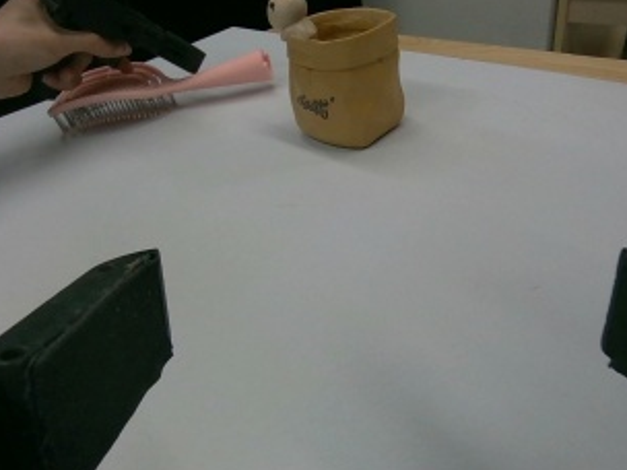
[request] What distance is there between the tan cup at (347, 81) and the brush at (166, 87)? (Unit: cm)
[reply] Around 22.5 centimeters.
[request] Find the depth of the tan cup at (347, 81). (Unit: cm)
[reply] Around 28.6 centimeters.
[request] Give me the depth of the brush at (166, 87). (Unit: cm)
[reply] Around 43.6 centimeters.
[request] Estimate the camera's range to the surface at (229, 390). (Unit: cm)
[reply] Around 18.4 centimeters.
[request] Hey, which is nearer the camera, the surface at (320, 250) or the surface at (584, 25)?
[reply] The surface at (320, 250).
